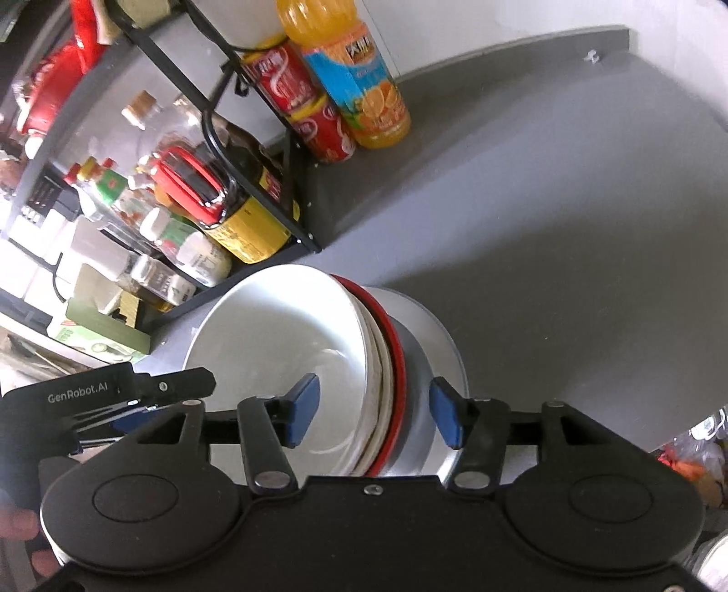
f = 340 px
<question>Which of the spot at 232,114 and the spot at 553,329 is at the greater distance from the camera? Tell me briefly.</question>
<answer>The spot at 232,114 lies farther out.</answer>
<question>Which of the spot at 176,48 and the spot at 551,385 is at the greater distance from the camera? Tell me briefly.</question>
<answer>The spot at 176,48 lies farther out.</answer>
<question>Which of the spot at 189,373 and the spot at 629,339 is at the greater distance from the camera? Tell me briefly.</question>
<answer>The spot at 629,339 lies farther out.</answer>
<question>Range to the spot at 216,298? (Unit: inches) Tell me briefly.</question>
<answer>Roughly 17.8 inches from the viewpoint.</answer>
